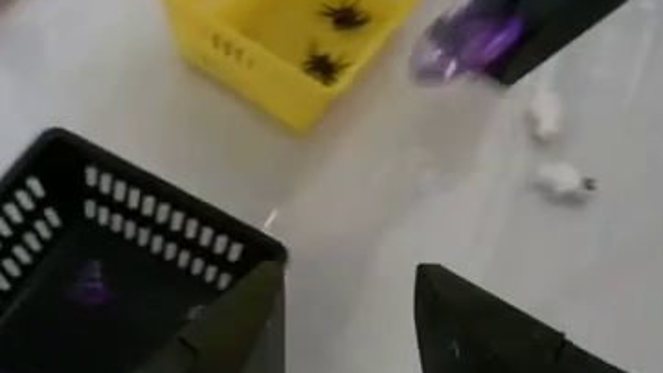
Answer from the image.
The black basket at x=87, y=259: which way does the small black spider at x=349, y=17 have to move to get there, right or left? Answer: left
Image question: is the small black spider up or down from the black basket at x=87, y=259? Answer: up
